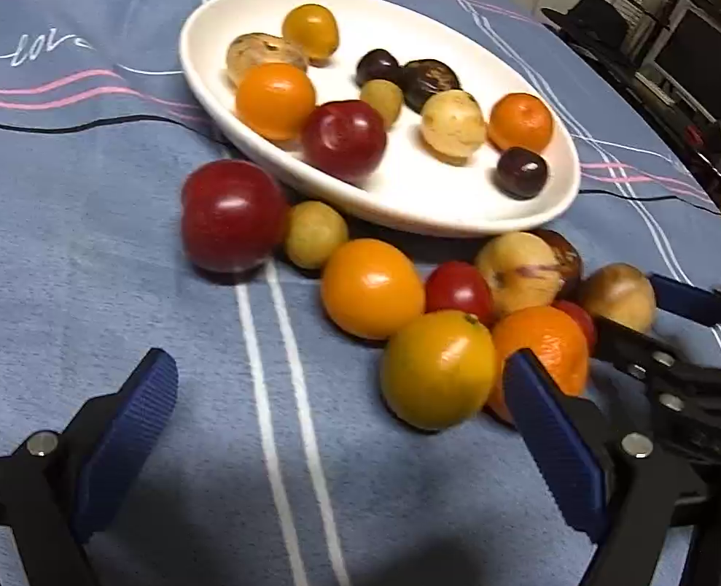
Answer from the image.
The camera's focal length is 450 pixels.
Quick check: how far is pixel column 322, row 561 from the yellow-orange citrus near column 441, row 368?
A. 5 centimetres
B. 7 centimetres
B.
Which sits in front relative to the camera, pixel column 168, row 117 or pixel column 322, row 561?
A. pixel column 322, row 561
B. pixel column 168, row 117
A.
Can you tell how far the yellow-orange citrus near column 441, row 368 is from the camera?
A. 13 centimetres
B. 9 centimetres
A.
Tell me how far into the scene pixel column 241, row 245 sits, measured from the camera.
A. 29 centimetres
B. 15 centimetres
C. 7 centimetres
B.
depth from camera for pixel column 429, row 247
A. 36 centimetres
B. 12 centimetres
C. 20 centimetres
C.
Distance of pixel column 693, row 292 relative to pixel column 241, row 245?
A. 94 centimetres
B. 191 centimetres
C. 46 centimetres
D. 22 centimetres
D.
